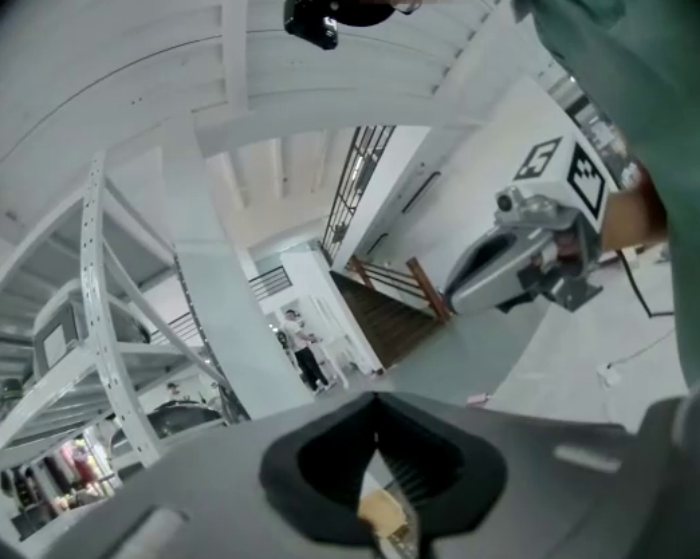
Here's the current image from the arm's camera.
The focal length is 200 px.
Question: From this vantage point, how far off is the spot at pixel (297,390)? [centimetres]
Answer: 69.0 cm

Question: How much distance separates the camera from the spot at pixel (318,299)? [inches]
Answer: 147.5 in

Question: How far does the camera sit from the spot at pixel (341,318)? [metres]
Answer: 3.026 m

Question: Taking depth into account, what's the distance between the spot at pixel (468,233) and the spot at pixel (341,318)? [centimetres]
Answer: 285.2 cm

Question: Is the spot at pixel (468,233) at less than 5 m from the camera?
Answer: yes

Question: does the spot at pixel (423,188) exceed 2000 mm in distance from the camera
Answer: yes

